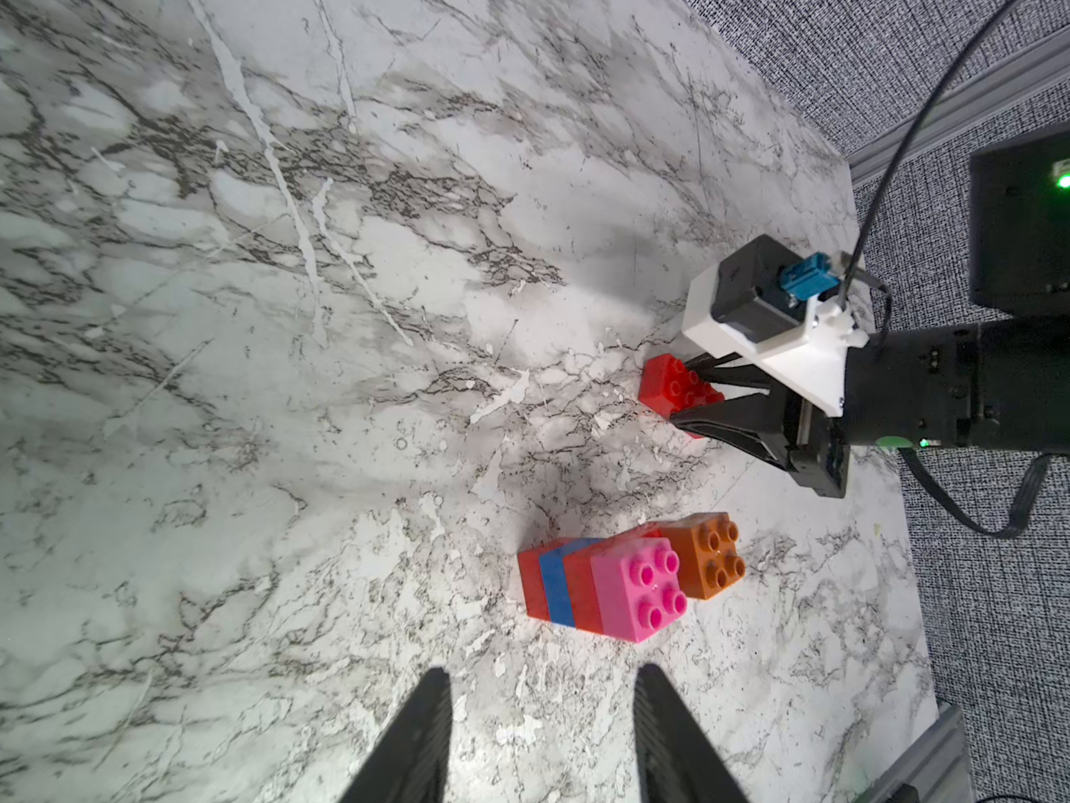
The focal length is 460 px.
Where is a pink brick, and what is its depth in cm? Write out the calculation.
Position in the image: (634, 569)
Opposite edges: (597, 598), (677, 582)
Span in the image = √((677 - 597)² + (598 - 582)²) = 82 px
Real span ≈ 3.4 cm
Distance from the camera = focal length · real span / span in the image = 460 · 3.4 / 82 = 19.1 cm
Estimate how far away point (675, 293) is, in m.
0.353
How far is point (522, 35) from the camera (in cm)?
29.5
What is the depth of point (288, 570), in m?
0.176
